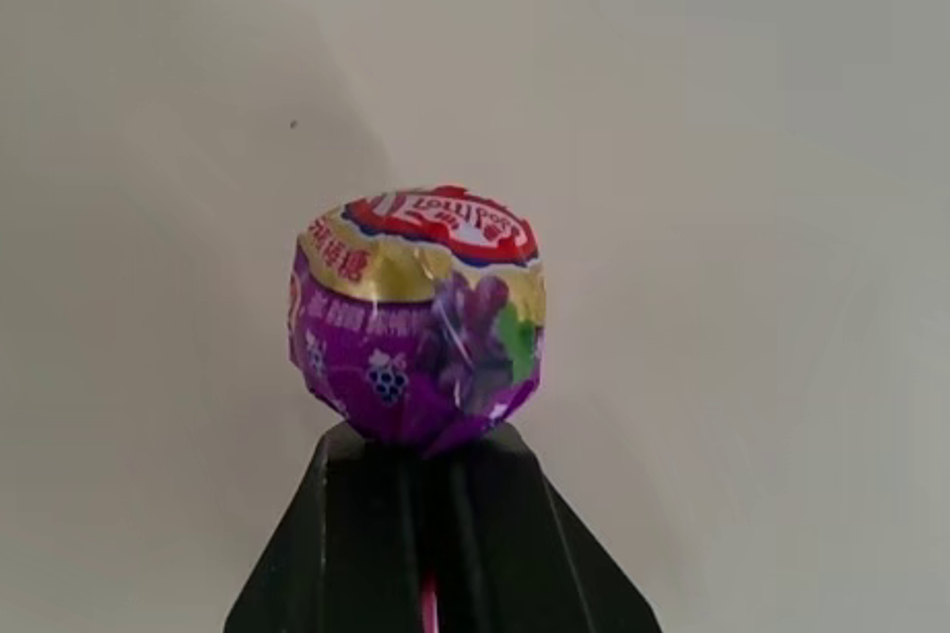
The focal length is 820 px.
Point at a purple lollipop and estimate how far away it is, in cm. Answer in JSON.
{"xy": [419, 324], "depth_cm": 7.6}
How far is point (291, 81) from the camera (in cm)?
12.1
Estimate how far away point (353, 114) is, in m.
0.120
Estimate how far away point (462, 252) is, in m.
0.079
